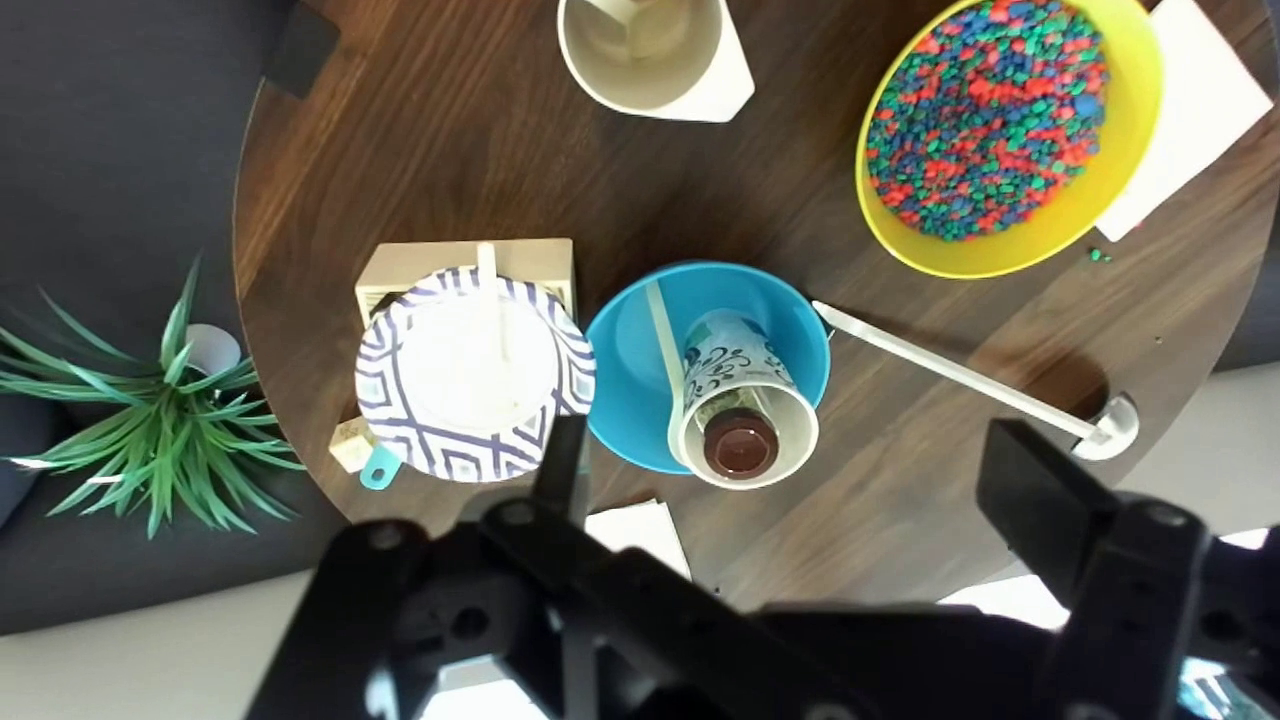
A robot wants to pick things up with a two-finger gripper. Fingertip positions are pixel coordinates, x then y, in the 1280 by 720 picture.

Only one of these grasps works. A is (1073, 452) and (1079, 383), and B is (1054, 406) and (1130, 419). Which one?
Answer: A

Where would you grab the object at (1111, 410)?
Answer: [[1051, 436], [1076, 389]]

